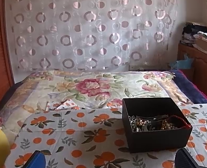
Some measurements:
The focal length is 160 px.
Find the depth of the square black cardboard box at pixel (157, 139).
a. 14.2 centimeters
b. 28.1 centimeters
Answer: b
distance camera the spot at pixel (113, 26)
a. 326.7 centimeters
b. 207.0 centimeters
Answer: b
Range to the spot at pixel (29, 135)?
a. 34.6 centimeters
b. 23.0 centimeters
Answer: a
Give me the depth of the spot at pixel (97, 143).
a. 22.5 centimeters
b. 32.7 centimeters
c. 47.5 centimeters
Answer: b
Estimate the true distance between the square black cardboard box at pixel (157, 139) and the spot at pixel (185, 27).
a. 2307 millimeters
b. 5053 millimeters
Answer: a
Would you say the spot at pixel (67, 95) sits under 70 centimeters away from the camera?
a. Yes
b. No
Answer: b
